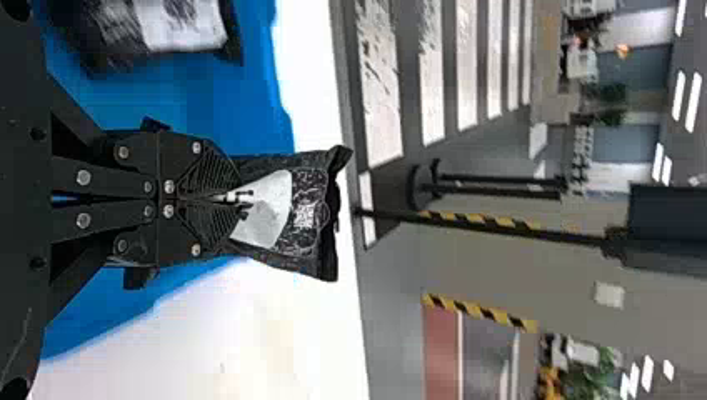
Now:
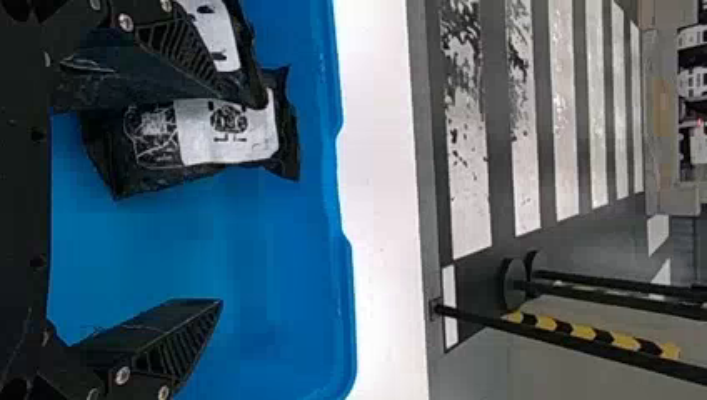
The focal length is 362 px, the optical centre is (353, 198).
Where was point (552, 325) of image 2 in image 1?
[452, 217]
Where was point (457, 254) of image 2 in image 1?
[372, 163]
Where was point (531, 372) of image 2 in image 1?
[435, 259]
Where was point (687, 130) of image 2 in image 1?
[566, 46]
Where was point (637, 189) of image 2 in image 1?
[525, 101]
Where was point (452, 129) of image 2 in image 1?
[364, 40]
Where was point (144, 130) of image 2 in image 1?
[106, 12]
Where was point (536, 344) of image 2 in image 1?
[439, 231]
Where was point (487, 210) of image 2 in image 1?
[398, 122]
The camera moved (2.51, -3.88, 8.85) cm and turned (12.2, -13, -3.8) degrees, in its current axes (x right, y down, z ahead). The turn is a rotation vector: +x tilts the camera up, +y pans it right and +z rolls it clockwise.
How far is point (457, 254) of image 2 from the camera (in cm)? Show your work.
Same point in image 1: (372, 163)
Lens distortion: small
With the camera's turn undone = (372, 163) rotated by (-12.2, 13, 3.8) degrees = (457, 245)
Shift in y = 245 - 254 = -9 px, too small to triangulate
Depth by eye ~ 186.9 cm
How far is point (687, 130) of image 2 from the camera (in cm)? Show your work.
Same point in image 1: (566, 46)
Lens distortion: small
With the camera's turn undone = (566, 46) rotated by (-12.2, 13, 3.8) degrees = (685, 130)
Shift in x = 685 - 687 = -2 px, too small to triangulate
Depth by eye ~ 671.9 cm
